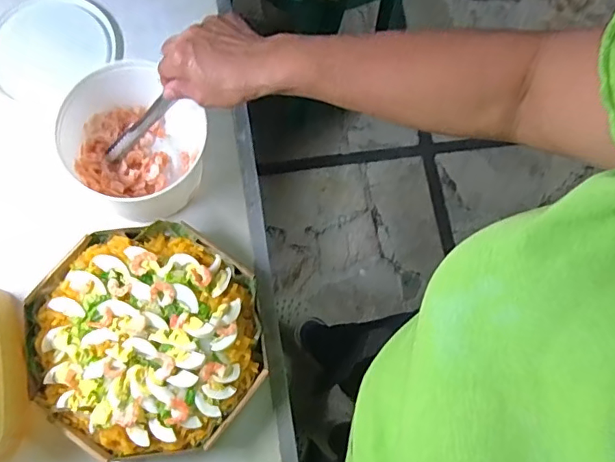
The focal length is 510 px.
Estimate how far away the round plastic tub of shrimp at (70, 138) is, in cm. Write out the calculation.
Opposite edges: (132, 60), (132, 224)
Actual span ≈ 19.5 cm
Span in the image = 224 − 60 = 164 px
Depth = focal length × actual span / span in the image = 510 × 19.5 / 164 = 60.6 cm
